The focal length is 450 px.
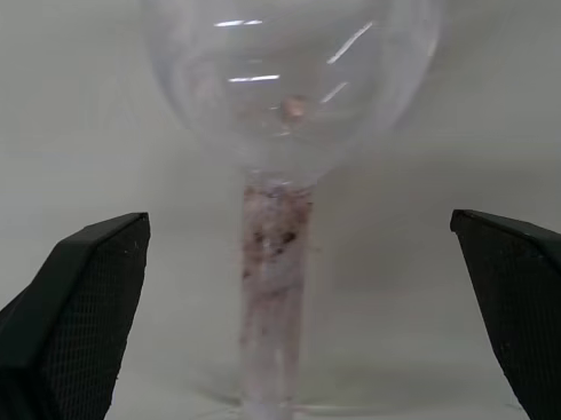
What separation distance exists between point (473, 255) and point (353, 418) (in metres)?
0.07

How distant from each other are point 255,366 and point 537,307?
0.07 metres

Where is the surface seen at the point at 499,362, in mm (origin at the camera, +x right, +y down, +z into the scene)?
(41, 29, 89)

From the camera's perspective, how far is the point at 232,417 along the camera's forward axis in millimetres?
151

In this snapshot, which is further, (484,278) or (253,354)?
(253,354)

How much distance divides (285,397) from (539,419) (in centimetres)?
7.1

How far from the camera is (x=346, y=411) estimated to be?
5.64 inches

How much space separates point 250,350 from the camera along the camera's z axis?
0.409 feet

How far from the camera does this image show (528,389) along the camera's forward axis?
80 mm

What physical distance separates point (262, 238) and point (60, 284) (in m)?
0.05

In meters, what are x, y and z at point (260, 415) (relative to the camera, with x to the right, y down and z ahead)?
(-0.006, 0.061, 0.137)

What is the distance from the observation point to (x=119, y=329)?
0.269 ft

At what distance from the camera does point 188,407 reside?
15.0cm

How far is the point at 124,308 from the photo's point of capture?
0.08m

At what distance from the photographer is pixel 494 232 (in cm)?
9.0

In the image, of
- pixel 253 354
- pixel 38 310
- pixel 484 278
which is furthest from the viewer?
pixel 253 354

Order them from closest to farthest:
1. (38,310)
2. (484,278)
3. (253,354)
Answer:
(38,310)
(484,278)
(253,354)

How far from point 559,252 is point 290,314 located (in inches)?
2.45

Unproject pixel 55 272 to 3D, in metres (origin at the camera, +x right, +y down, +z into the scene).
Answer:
(-0.034, 0.010, 0.068)

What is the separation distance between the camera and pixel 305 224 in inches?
4.28
